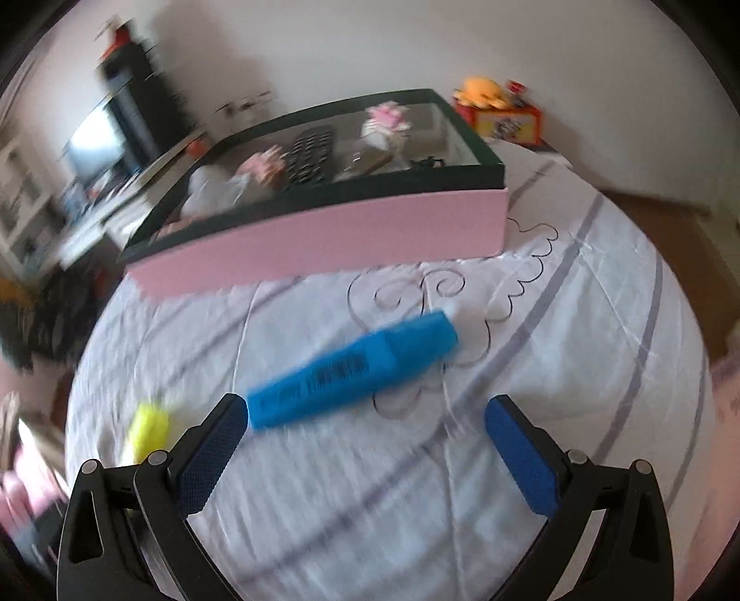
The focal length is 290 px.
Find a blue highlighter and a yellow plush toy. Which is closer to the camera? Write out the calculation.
Blue highlighter: at (386, 358), depth: about 11.4 cm
Yellow plush toy: at (481, 92), depth: about 70.9 cm
Depths: 11.4 < 70.9
Answer: blue highlighter
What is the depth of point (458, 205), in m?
0.126
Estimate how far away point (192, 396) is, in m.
0.138
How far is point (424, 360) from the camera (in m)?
0.115
